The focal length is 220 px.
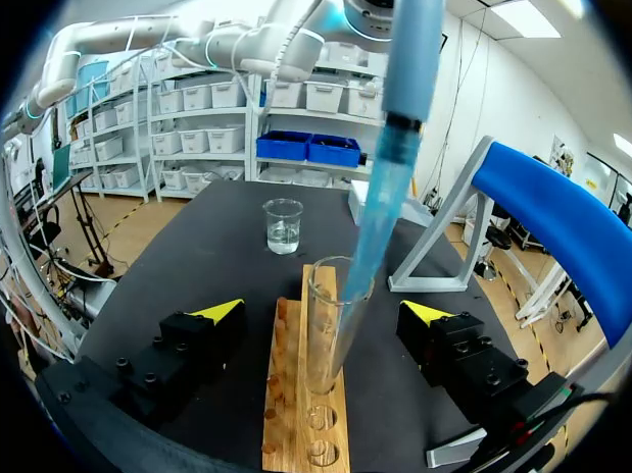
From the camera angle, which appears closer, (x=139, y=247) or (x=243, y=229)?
(x=243, y=229)

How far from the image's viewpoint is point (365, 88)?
1.260 metres

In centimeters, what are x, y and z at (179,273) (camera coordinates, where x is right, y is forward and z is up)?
(-23.3, 31.0, -6.5)

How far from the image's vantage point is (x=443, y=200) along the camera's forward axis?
2401 millimetres

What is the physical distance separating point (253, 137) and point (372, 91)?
1.006 metres

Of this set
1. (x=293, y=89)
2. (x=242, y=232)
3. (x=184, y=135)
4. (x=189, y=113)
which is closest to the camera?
(x=242, y=232)

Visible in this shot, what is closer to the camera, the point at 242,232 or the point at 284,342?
the point at 284,342

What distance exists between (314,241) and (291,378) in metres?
0.278

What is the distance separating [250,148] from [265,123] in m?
0.456

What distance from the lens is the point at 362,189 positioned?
50.9 centimetres

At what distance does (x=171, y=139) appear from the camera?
1.562 m

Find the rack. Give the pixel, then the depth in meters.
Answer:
(290, 399), 0.171 meters

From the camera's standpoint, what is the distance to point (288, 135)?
6.518ft

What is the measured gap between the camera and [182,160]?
6.582 ft

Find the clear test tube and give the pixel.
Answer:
(318, 337)

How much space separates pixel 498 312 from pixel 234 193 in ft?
6.275

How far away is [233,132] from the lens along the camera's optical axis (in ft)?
5.219

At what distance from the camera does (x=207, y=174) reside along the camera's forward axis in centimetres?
175.4

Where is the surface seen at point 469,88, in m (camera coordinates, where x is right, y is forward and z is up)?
(1.759, 1.555, 1.703)
